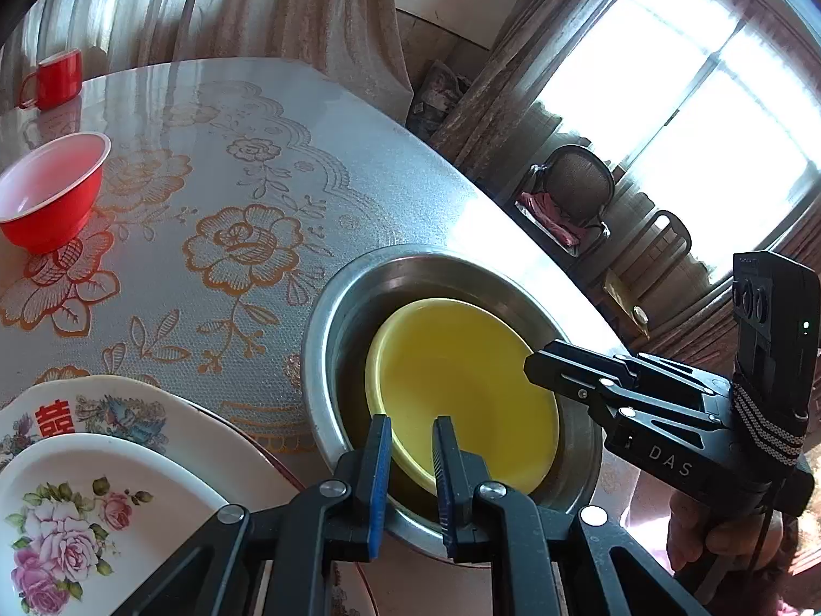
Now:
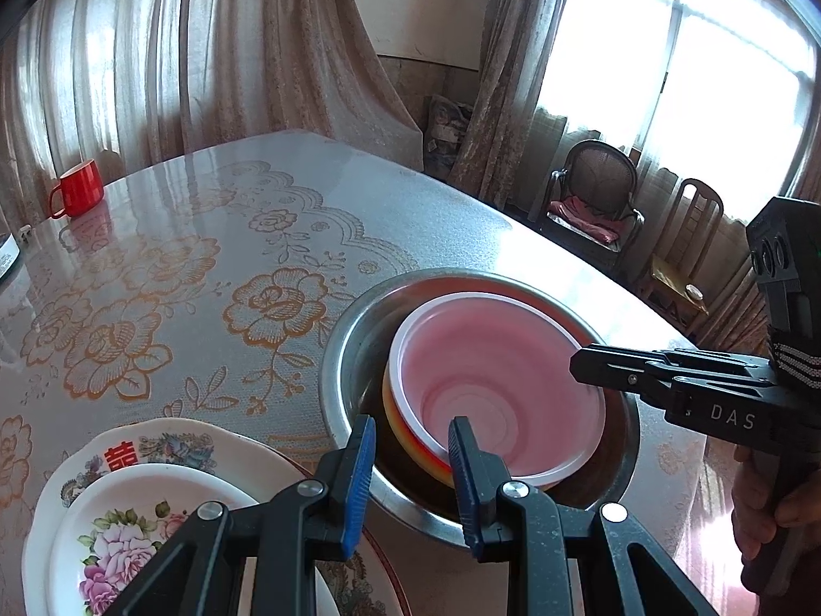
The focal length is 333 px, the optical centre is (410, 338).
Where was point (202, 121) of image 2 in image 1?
[199, 33]
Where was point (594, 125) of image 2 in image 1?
[586, 134]
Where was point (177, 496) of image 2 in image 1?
[120, 474]
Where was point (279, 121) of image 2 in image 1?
[276, 48]
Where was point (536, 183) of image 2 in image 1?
[511, 170]
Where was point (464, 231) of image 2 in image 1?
[449, 206]
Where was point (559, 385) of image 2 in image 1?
moved
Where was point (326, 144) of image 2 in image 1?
[323, 82]
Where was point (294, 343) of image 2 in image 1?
[260, 294]
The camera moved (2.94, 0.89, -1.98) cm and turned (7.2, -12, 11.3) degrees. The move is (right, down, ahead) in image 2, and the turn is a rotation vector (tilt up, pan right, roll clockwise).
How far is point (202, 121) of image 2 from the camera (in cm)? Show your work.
Match in image 1: (199, 33)
Lens distortion: too large to triangulate
Depth: about 114.7 cm
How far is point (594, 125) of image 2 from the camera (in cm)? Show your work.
Match in image 1: (586, 134)
Lens distortion: too large to triangulate
Depth: about 155.7 cm
